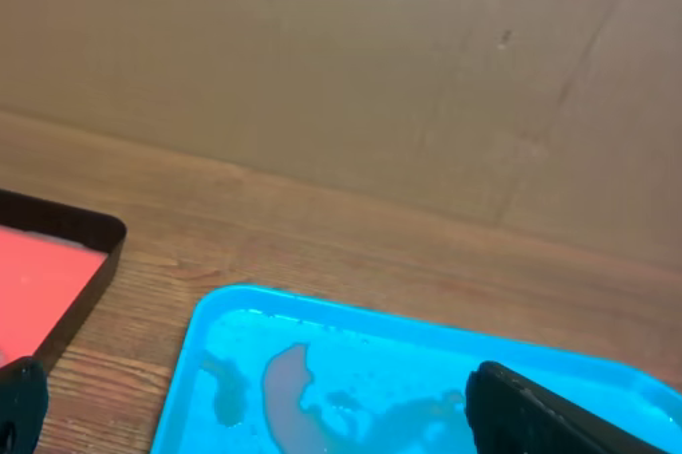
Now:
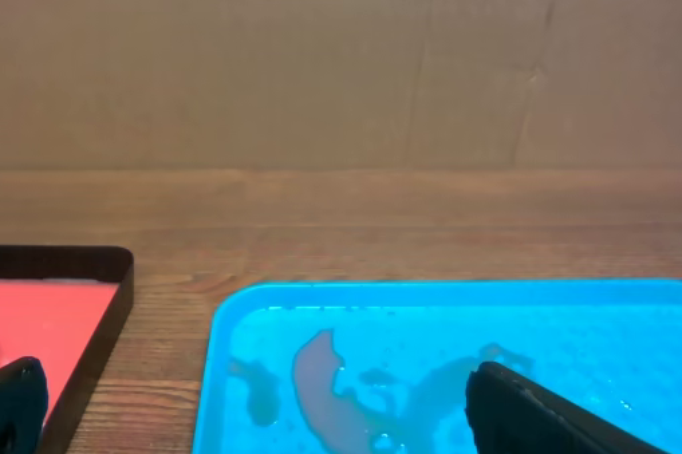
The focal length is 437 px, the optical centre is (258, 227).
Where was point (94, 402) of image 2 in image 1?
[60, 367]
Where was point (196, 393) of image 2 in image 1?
[165, 379]
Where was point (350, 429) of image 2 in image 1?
[310, 445]
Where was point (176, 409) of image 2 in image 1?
[141, 391]
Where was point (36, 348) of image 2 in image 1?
[11, 302]
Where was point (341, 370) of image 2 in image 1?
[309, 386]
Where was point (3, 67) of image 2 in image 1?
[26, 7]
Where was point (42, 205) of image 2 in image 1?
[35, 155]
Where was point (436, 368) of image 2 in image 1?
[400, 403]
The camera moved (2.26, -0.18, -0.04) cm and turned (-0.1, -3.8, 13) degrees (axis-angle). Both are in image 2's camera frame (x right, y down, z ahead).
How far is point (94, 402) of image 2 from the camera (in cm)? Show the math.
In image 1: (60, 367)
Lens distortion: small
Corrected for the turn = (60, 367) rotated by (0.1, 3.8, -13) degrees = (129, 399)
Shift in x = 129 - 94 = 35 px
Pixels from centre = 129 - 258 = -129 px
Depth = (focal length * move right - pixels from centre * move ahead) / shift = (437 * 2.26 - (-129) * (-0.04)) / 35 = (987.62 - 5.16) / 35 = 982.46 / 35 = 28.1 cm
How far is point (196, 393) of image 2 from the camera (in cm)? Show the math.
In image 1: (165, 379)
Lens distortion: small
Corrected for the turn = (165, 379) rotated by (0.1, 3.8, -13) degrees = (231, 390)
Shift in x = 231 - 196 = 35 px
Pixels from centre = 231 - 258 = -27 px
Depth = (focal length * move right - pixels from centre * move ahead) / shift = (437 * 2.26 - (-27) * (-0.04)) / 35 = (987.62 - 1.08) / 35 = 986.54 / 35 = 28.2 cm
